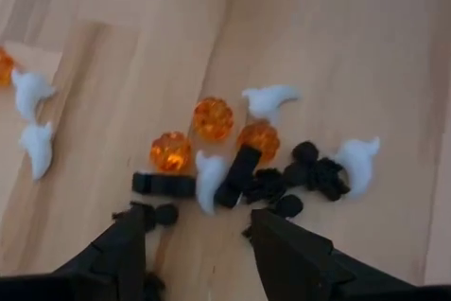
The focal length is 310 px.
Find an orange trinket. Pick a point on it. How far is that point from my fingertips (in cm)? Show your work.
Where the fingertips would meet: pixel (213, 224), depth ≈ 11.0 cm
Orange trinket: pixel (171, 147), depth ≈ 16.6 cm
Forward = object depth - fingertip depth = 16.6 - 11.0 = 5.6 cm
Right of the fingertips ≈ -1.8 cm
Down from the fingertips ≈ -3.2 cm
Distance = sqrt(forward^2 + right^2 + down^2) = sqrt(5.6^2 + (-1.8)^2 + (-3.2)^2) = 6.7 cm
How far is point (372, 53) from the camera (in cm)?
18.2
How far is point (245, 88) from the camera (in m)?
0.182
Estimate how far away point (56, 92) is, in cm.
18.9
